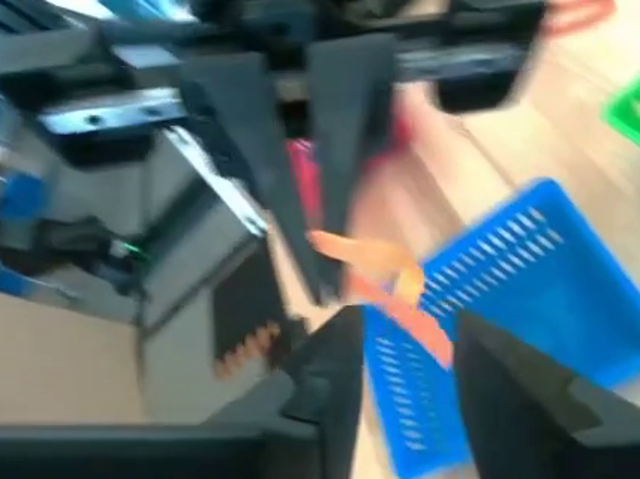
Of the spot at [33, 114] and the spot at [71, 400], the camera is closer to the spot at [33, 114].
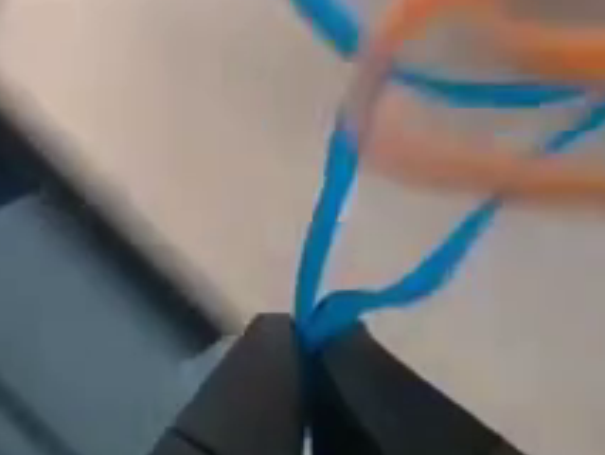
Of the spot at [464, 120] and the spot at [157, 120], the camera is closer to the spot at [464, 120].
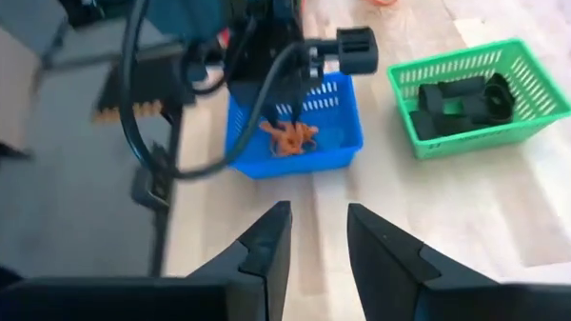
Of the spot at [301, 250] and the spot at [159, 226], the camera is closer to the spot at [301, 250].
